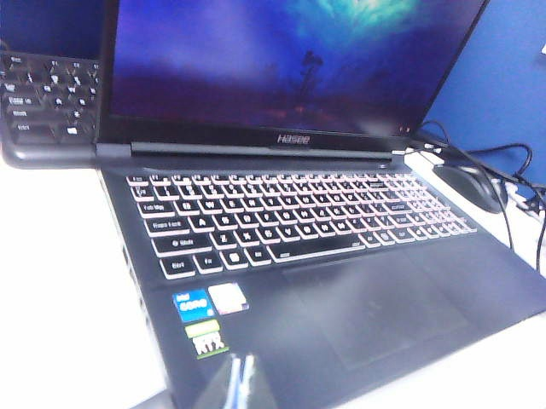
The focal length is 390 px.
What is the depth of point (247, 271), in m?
0.25
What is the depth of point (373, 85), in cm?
39.4
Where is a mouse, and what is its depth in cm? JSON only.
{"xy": [467, 182], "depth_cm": 50.5}
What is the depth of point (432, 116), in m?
0.83
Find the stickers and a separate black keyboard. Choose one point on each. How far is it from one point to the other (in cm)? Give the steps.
Stickers: pixel (205, 311), depth ≈ 21.5 cm
Separate black keyboard: pixel (47, 94), depth ≈ 33.3 cm
Offset across the image ≈ 22.1 cm
Depth offset = 33.3 - 21.5 = 11.8 cm
Total distance = √(offset across the image² + depth offset²) = √(22.1² + 11.8²) = 25.1 cm
